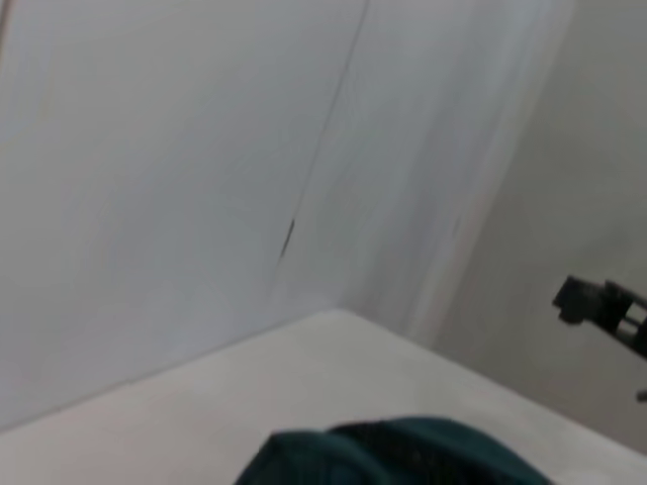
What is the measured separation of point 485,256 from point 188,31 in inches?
55.03

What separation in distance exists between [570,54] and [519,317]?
0.69 meters

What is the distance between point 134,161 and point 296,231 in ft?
0.94

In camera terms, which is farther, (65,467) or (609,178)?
(609,178)

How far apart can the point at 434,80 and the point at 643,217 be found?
36.31 inches

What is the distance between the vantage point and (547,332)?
1.63 m

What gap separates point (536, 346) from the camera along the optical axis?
5.398ft

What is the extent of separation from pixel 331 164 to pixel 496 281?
1.12 metres

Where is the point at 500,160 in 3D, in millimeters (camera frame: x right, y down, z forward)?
(449, -209, 1510)

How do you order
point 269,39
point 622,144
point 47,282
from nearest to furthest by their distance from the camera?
point 47,282
point 269,39
point 622,144

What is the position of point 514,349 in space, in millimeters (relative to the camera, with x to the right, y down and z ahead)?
(532, 280, 1672)

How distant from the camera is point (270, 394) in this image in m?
0.60

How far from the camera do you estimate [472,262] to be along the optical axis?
1707 mm

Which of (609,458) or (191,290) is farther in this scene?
(609,458)

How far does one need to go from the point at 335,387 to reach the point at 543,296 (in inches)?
44.36

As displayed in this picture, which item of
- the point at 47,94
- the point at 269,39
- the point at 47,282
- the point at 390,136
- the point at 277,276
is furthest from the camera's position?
the point at 390,136

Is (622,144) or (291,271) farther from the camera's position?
(622,144)

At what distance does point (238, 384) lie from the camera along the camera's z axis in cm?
59.1

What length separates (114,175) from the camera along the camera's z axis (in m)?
0.41

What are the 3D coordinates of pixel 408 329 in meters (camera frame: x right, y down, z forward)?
(0.207, 0.191, 1.390)

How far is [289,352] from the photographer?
27.76 inches

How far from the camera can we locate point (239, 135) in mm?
514

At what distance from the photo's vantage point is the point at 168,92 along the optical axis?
1.385 feet
